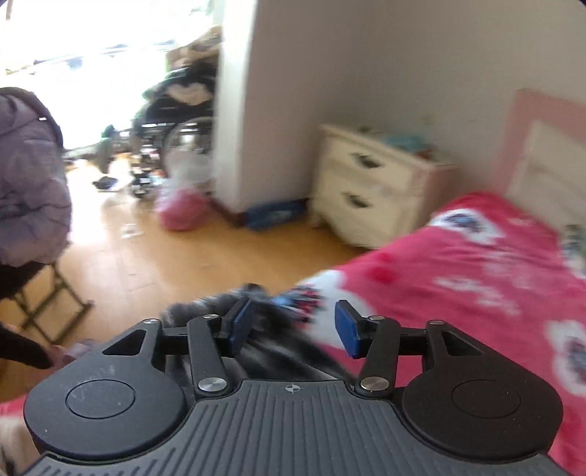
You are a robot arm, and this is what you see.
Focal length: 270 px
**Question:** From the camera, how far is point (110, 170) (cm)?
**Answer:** Somewhere near 145.9 centimeters.

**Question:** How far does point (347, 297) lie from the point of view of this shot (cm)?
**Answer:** Around 36.8 centimeters.

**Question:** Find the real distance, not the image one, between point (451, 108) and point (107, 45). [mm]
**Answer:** Around 2510 millimeters.

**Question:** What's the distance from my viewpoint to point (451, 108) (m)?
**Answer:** The camera is 1.034 meters from point (451, 108).

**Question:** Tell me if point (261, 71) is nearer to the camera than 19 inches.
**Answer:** nope

